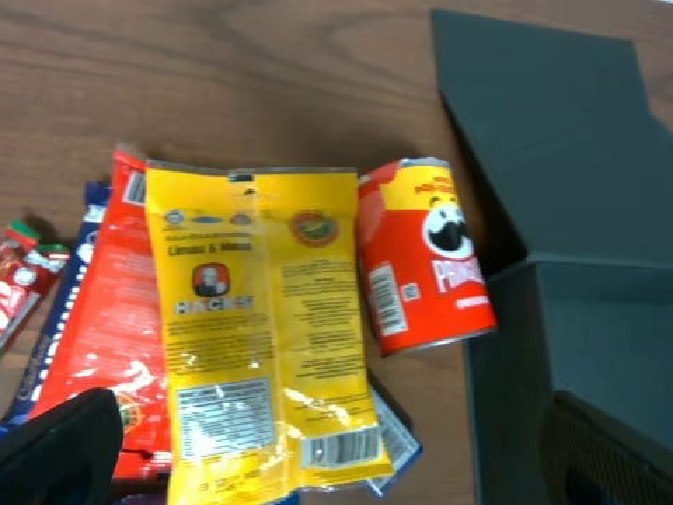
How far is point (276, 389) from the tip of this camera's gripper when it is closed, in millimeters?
126

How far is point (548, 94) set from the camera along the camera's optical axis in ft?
1.265

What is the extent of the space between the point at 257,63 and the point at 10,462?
0.316m

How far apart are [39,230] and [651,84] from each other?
0.509 meters

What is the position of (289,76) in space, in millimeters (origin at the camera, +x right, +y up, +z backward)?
(-35, 130, -334)

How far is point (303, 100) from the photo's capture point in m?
0.331

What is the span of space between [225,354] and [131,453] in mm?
76

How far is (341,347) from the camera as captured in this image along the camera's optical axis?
0.746 feet

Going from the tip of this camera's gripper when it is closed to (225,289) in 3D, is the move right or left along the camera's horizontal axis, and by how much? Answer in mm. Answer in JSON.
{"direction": "left", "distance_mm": 51}

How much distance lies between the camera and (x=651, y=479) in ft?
0.211

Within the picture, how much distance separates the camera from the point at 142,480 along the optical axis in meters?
0.234

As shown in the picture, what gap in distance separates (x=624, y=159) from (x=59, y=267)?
0.389 meters

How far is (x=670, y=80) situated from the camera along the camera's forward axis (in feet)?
1.400

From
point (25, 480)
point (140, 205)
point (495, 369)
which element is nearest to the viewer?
point (25, 480)

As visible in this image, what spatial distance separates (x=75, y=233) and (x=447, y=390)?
9.89 inches

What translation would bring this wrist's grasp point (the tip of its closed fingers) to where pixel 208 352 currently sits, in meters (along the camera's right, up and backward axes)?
(-0.056, -0.013, -0.115)

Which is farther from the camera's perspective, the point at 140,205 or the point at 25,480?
the point at 140,205

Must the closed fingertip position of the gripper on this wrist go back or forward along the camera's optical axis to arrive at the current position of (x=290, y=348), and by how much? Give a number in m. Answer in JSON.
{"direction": "forward", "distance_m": 0.125}

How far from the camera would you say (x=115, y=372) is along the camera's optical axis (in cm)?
21.8

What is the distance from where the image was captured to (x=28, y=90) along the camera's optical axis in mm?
288

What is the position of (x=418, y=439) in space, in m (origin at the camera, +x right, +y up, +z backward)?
(0.050, -0.115, -0.281)

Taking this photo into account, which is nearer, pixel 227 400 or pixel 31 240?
pixel 227 400

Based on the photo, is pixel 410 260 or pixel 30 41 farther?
pixel 30 41

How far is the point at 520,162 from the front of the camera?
307 mm

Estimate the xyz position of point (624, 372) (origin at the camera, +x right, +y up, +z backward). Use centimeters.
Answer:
(20.4, -8.5, -32.4)

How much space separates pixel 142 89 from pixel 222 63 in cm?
5.9

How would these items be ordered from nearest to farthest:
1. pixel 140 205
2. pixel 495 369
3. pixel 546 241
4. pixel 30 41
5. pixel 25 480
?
pixel 25 480 → pixel 140 205 → pixel 546 241 → pixel 495 369 → pixel 30 41
